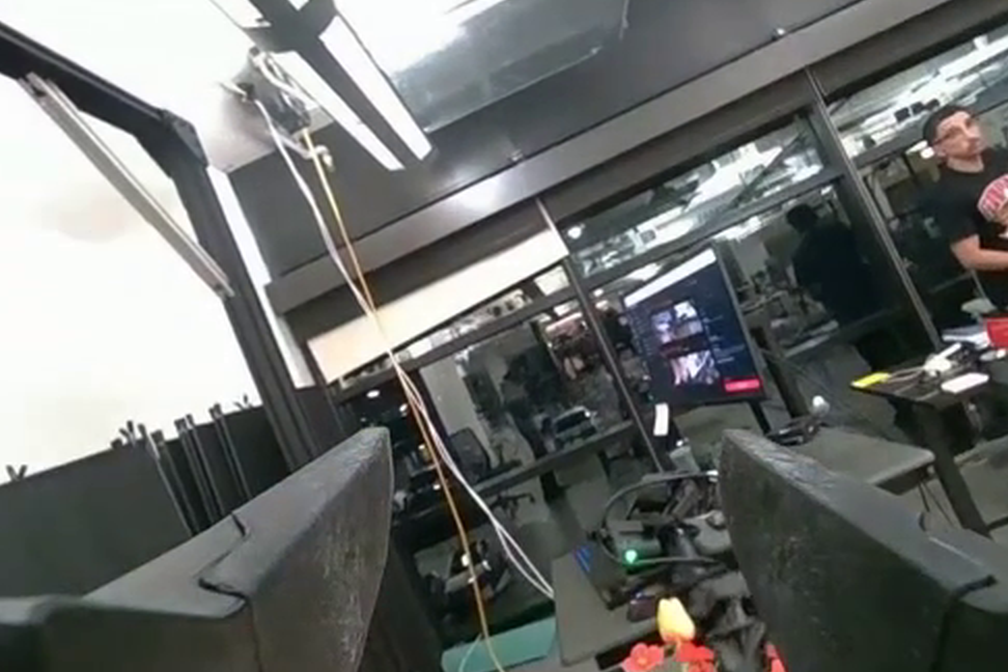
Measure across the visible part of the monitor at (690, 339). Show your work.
True span ≈ 29.9 cm
Endpoints: (666, 273), (715, 403)
Apparent span = √((715 - 666)² + (403 - 273)²) = 139 px
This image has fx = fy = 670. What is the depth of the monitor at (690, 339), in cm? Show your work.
Distance = focal length · true span / apparent span = 670 · 29.9 / 139 = 144.1 cm
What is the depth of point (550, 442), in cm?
367.3
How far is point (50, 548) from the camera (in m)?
2.111
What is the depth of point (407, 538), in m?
3.675
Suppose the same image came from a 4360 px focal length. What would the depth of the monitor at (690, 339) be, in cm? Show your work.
Distance = focal length · true span / apparent span = 4360 · 29.9 / 139 = 937.9 cm
